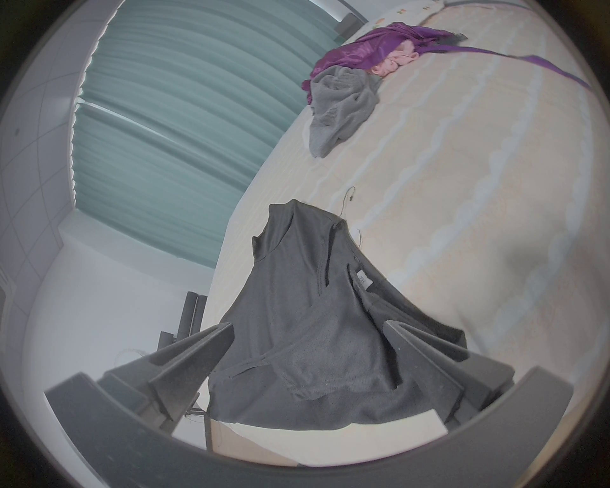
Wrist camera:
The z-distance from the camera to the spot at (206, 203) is 1.68 m.
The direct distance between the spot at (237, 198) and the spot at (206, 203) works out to 0.38 m.
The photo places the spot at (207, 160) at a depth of 1.34 m.
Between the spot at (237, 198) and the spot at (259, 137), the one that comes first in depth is the spot at (259, 137).
